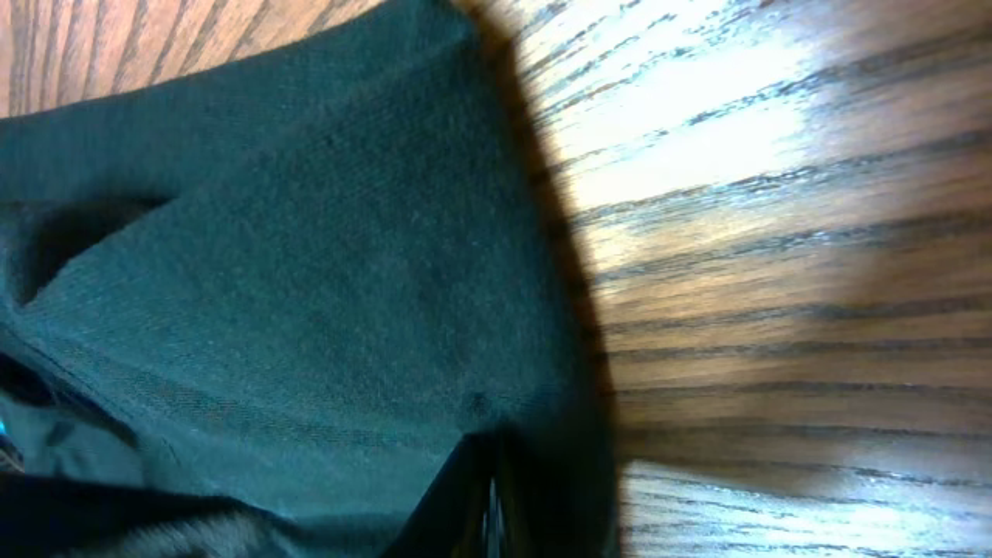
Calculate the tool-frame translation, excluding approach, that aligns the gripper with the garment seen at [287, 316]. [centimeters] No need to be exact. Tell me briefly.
Go 4 cm to the left and 2 cm up.
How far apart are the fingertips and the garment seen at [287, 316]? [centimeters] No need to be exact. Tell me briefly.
The gap is 5 cm.
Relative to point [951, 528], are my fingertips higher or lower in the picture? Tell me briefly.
The fingertips are higher in the picture.
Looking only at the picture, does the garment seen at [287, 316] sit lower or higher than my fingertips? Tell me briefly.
In the picture, the garment seen at [287, 316] appears higher than the fingertips.
